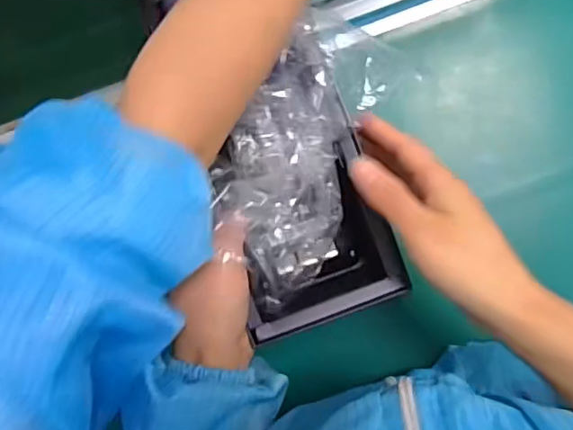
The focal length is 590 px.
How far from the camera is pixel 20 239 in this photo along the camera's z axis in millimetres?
251

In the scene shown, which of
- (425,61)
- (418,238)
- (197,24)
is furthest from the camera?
(425,61)

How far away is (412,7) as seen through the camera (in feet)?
1.754

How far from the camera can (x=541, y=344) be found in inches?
12.97

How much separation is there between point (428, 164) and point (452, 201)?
3.1 cm

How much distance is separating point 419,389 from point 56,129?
0.220 m

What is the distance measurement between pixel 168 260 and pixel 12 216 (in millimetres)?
75

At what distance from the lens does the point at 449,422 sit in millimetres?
283

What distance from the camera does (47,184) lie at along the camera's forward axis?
0.261m

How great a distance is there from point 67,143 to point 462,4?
398 millimetres

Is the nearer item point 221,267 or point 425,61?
point 221,267

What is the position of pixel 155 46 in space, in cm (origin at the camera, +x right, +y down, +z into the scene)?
(-7.0, -9.1, 31.0)

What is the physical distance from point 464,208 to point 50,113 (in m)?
0.233

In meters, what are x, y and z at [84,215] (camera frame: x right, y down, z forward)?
(-0.090, -0.001, 0.264)

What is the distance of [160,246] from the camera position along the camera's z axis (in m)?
0.284

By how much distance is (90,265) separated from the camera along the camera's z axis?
0.264 m

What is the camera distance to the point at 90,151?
0.277m

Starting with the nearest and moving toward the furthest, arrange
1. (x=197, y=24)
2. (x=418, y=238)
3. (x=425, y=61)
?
1. (x=197, y=24)
2. (x=418, y=238)
3. (x=425, y=61)

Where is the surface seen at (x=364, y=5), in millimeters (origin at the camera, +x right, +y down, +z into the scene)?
(72, -194, 535)

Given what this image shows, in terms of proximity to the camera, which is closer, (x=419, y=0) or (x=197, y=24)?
(x=197, y=24)

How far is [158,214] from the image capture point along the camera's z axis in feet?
0.926

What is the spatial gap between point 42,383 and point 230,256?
0.132 metres
